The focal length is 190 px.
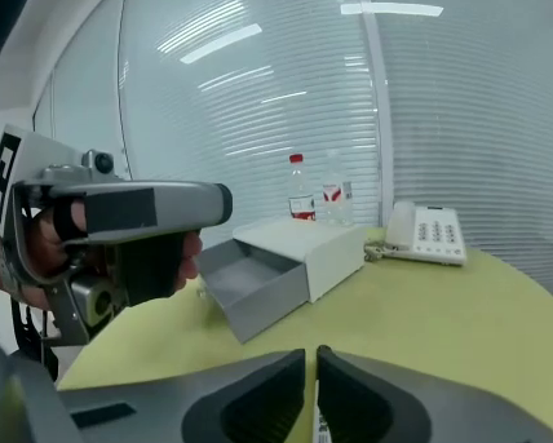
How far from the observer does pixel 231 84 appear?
2.138ft

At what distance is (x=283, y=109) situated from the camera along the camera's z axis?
2.038 feet

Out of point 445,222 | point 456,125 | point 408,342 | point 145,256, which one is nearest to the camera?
point 145,256

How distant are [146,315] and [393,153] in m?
0.755

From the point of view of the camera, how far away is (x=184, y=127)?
0.761 metres

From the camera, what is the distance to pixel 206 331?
26.3 cm

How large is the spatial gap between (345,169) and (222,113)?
48.6cm

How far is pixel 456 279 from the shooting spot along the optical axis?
23.4 centimetres

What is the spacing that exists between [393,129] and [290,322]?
0.598 meters

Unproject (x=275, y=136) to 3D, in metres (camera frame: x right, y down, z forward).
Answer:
(-0.007, -0.291, 0.657)

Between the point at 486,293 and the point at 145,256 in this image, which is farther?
the point at 486,293

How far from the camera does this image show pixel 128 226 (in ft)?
0.308

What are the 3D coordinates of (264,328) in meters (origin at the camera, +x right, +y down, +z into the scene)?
(-0.020, 0.142, 0.237)

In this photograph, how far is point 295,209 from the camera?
49.5 centimetres

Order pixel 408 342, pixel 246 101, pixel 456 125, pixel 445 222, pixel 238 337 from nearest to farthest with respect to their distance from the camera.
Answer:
pixel 408 342 → pixel 238 337 → pixel 445 222 → pixel 456 125 → pixel 246 101

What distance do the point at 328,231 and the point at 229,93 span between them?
0.643 metres

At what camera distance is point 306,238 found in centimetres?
32.4

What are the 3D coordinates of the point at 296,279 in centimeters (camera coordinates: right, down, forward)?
(2.6, 7.8, 25.4)

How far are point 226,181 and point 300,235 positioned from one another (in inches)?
20.34

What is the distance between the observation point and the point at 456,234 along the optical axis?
30.6 cm

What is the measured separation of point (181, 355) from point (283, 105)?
706 millimetres

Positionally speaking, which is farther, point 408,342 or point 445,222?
point 445,222

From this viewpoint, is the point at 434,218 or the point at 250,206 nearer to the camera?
the point at 434,218
